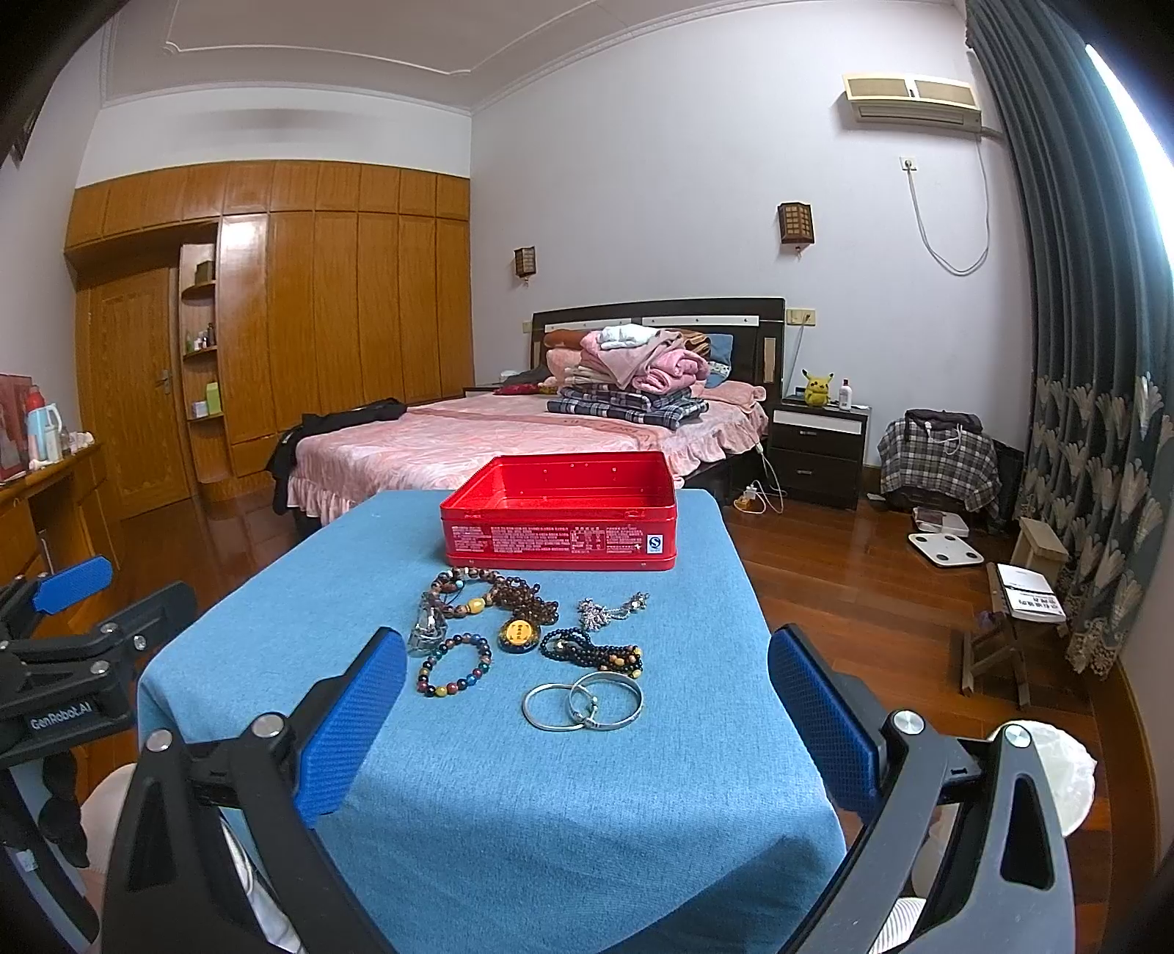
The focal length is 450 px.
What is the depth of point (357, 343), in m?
3.06
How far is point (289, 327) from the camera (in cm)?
257.4
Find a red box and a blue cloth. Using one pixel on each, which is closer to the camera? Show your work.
Red box: at (536, 511), depth ≈ 43.9 cm
Blue cloth: at (687, 829), depth ≈ 18.1 cm
Depths: 18.1 < 43.9
Answer: blue cloth
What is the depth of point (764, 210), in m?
2.07
